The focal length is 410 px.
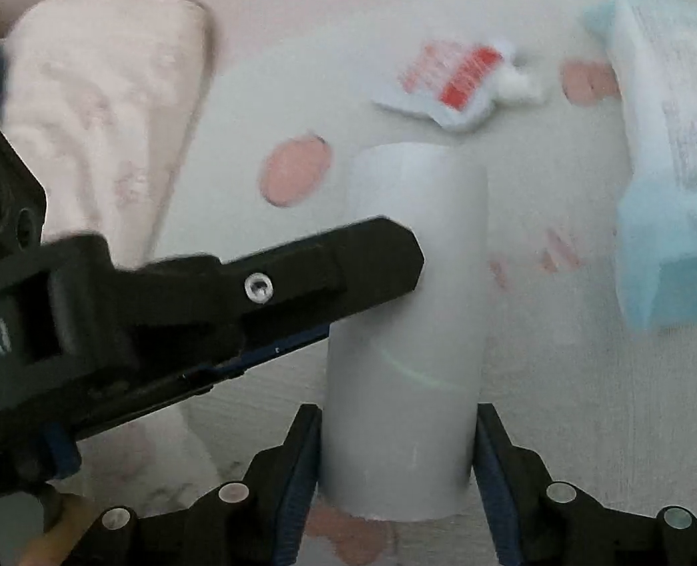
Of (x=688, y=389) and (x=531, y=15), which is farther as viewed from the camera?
(x=531, y=15)

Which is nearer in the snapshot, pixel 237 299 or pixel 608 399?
pixel 237 299

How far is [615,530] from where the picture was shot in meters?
0.054

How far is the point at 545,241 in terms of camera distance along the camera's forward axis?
150mm

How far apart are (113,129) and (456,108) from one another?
0.300 m

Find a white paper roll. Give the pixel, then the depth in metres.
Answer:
(411, 311), 0.088 metres

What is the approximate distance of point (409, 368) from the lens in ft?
0.288

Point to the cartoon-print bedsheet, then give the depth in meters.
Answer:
(625, 431), 0.109 meters

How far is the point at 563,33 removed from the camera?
178 mm

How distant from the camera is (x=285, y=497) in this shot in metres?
0.073

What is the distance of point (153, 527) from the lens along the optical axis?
2.57 inches

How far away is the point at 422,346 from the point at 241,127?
0.272 m

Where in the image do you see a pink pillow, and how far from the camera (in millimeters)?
[105, 77], 316 millimeters

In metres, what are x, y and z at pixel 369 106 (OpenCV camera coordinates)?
(0.010, -0.107, 0.232)

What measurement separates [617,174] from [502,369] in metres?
0.096

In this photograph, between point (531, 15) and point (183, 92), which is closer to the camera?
point (531, 15)

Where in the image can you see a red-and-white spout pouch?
[451,84]

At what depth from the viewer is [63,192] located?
0.286 m

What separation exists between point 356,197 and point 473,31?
0.185 meters

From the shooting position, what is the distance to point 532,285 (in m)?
0.147

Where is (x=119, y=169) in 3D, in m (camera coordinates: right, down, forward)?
(-0.196, -0.098, 0.301)
